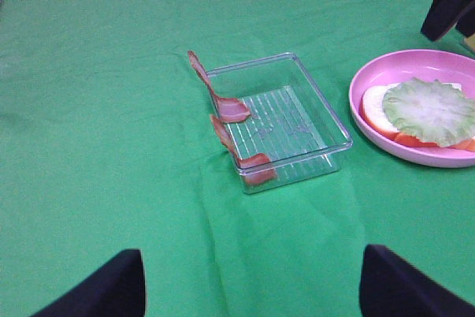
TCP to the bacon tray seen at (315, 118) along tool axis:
0.40m
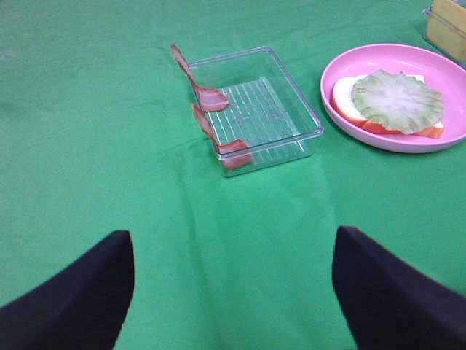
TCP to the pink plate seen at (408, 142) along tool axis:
0.31m
